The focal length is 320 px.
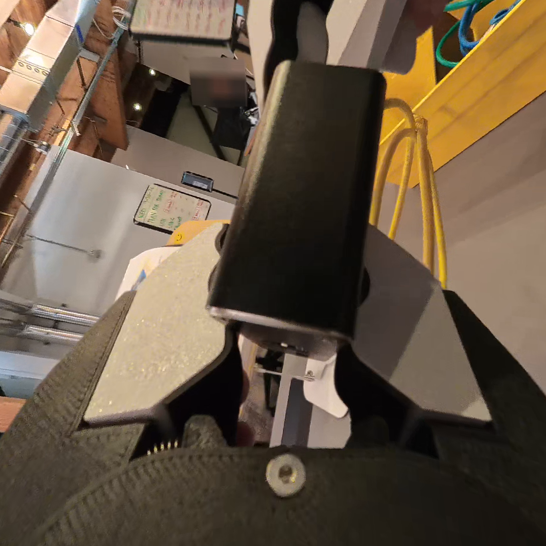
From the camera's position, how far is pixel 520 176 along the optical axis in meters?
0.304

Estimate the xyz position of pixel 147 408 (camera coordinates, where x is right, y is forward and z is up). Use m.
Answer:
(-0.024, 0.065, -0.026)

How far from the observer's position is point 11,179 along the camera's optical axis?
3.765 meters

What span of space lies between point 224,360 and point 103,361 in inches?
1.04

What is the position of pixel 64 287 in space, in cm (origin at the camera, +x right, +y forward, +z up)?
(-265.0, 430.2, -16.2)

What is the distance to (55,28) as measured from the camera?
10.452 feet

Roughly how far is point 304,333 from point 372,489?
25mm

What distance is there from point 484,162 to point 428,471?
1.322 ft

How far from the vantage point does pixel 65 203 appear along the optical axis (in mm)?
4485

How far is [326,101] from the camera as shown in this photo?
6.9 centimetres

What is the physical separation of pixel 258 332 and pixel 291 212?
0.026m

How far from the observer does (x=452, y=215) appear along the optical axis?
37.8 cm

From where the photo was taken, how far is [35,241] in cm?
428.5

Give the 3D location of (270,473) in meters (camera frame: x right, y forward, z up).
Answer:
(0.000, 0.052, -0.031)

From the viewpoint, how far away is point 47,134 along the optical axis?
382.8cm

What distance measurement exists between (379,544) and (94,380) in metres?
0.059

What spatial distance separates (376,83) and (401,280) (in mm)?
52

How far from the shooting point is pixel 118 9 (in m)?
4.471
